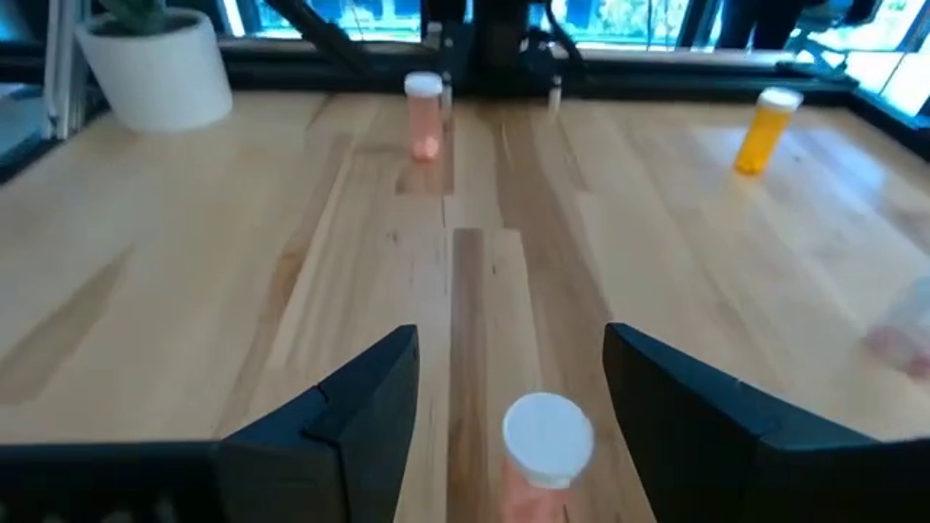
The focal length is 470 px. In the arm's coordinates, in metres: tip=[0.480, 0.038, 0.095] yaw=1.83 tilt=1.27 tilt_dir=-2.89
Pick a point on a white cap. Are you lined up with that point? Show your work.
White cap: at (547, 426)
Where the gripper would land if it went straight down: (507, 436)
Error right in the image: about 0.012 m
Error up in the image: about 0.003 m
Image right, in the arm's axes = (cos(yaw), sin(yaw)) = (cos(1.83), sin(1.83)) = (-0.256, 0.967)
Image up, in the arm's axes = (-sin(yaw), cos(yaw)) = (-0.967, -0.256)
Move = error right * image right + error up * image up = 0.012 * (-0.256, 0.967) + 0.003 * (-0.967, -0.256) = (-0.006, 0.011) m
Target = tip + move = (0.480, 0.038) + (-0.006, 0.011) = (0.474, 0.049) m
Distance to move = sqrt((-0.006)^2 + 0.011^2) = 0.013 m
Lined up (within 0.02 m)? 0.013 < 0.02, so yes
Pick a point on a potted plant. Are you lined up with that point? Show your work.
Potted plant: at (150, 48)
Where the gripper would land if it went straight down: (507, 436)
Error right in the image: about -0.256 m
Error up in the image: about 0.301 m
Image right, in the arm's axes = (cos(yaw), sin(yaw)) = (cos(1.83), sin(1.83)) = (-0.256, 0.967)
Image up, in the arm's axes = (-sin(yaw), cos(yaw)) = (-0.967, -0.256)
Move = error right * image right + error up * image up = -0.256 * (-0.256, 0.967) + 0.301 * (-0.967, -0.256) = (-0.226, -0.325) m
Target = tip + move = (0.480, 0.038) + (-0.226, -0.325) = (0.254, -0.287) m
Distance to move = sqrt((-0.226)^2 + (-0.325)^2) = 0.396 m
Lined up (within 0.02 m)? 0.396 >= 0.02, so no
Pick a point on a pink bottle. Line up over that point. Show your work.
Pink bottle: at (422, 82)
Where the gripper would land if it went straight down: (507, 436)
Error right in the image: about -0.049 m
Error up in the image: about 0.276 m
Image right, in the arm's axes = (cos(yaw), sin(yaw)) = (cos(1.83), sin(1.83)) = (-0.256, 0.967)
Image up, in the arm's axes = (-sin(yaw), cos(yaw)) = (-0.967, -0.256)
Move = error right * image right + error up * image up = -0.049 * (-0.256, 0.967) + 0.276 * (-0.967, -0.256) = (-0.254, -0.118) m
Target = tip + move = (0.480, 0.038) + (-0.254, -0.118) = (0.226, -0.080) m
Distance to move = sqrt((-0.254)^2 + (-0.118)^2) = 0.280 m
Lined up before the move (within 0.02 m)? 0.280 >= 0.02, so no
